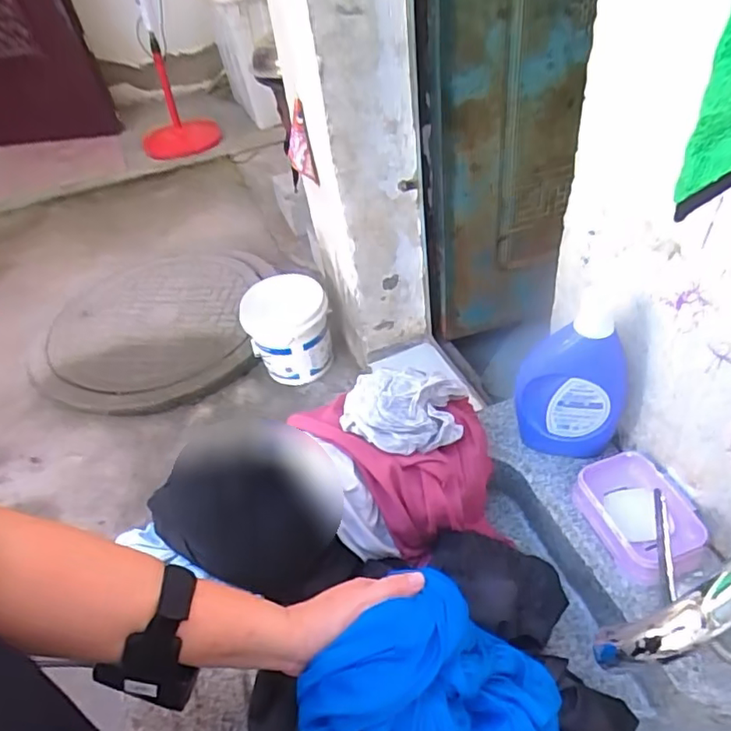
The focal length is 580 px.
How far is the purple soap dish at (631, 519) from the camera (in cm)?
56.7
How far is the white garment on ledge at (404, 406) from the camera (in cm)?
58.4
